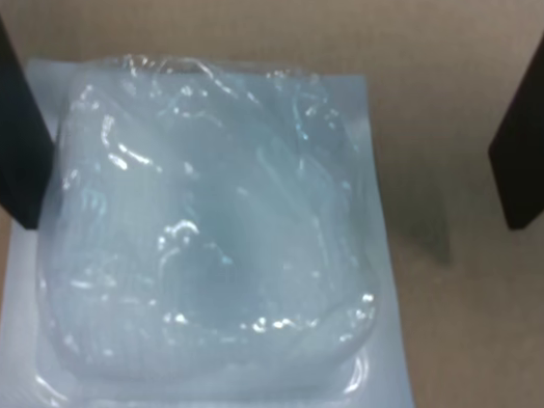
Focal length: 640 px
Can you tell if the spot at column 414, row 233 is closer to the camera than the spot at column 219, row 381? No
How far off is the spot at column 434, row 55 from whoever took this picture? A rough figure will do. 16 cm
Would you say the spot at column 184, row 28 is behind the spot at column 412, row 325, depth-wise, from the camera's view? Yes
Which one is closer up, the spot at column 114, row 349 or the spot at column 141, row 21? The spot at column 114, row 349
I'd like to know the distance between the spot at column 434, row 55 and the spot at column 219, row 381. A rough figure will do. 10 cm
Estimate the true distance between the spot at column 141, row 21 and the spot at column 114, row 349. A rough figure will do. 8 cm
